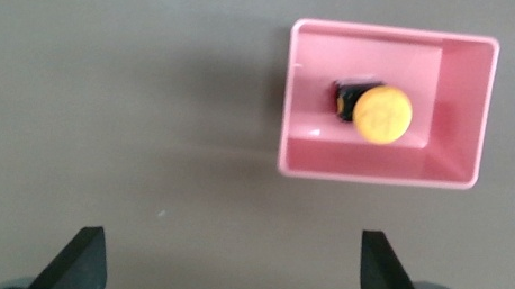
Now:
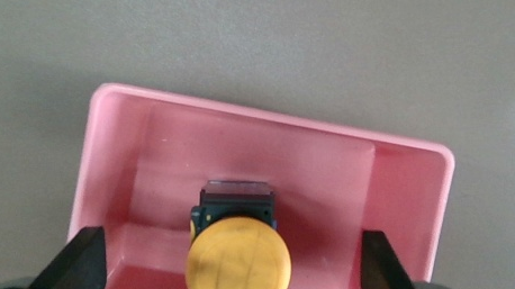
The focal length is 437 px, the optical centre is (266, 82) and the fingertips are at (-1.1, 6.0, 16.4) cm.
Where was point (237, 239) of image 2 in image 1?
[383, 97]
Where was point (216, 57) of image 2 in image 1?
out of view
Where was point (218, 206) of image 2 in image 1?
[355, 88]
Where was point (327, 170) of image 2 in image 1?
[411, 66]
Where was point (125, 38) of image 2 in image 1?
out of view
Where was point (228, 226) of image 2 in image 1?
[377, 90]
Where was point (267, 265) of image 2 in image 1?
[399, 110]
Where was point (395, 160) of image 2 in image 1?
[458, 53]
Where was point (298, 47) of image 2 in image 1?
out of view
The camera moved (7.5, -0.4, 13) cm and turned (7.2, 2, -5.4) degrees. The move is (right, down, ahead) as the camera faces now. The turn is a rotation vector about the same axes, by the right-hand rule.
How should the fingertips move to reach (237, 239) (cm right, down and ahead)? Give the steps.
Match in image 1: (383, 97)
Lens distortion: small
Corrected for the turn = (383, 97) rotated by (-7.2, -2, 5.4) degrees = (364, 162)
Shift in x = 364 - 237 = 127 px
Pixels from centre = 364 - 266 = 98 px
Depth = (focal length * move right - pixels from centre * move ahead) / shift = (437 * 7.5 - 98 * 13) / 127 = (3277.5 - 1274) / 127 = 2003.5 / 127 = 15.8 cm
Right of the camera = (x - centre x) * depth / focal length = (237 - 266) * 15.8 / 437 = -1.0 cm
Down from the camera = (y - centre y) * depth / focal length = (239 - 82) * 15.8 / 437 = 5.7 cm
From the fingertips = (right, down, depth) - fingertips = (-1.0, 5.7, 15.8) - (-1.1, 6.0, 16.4) = (0.1, -0.3, -0.6) cm
Between the fingers? yes
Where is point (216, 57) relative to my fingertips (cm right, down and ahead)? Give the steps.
Match in image 1: out of view, so can't triangulate
Estimated depth: about 23.8 cm
Right of the camera = (x - centre x) * depth / focal length = (216 - 266) * 23.8 / 437 = -2.7 cm
Down from the camera = (y - centre y) * depth / focal length = (57 - 82) * 23.8 / 437 = -1.4 cm
From the fingertips = (right, down, depth) - fingertips = (-2.7, -1.4, 23.8) - (-1.1, 6.0, 16.4) = (-1.6, -7.4, 7.4) cm
Between the fingers? no
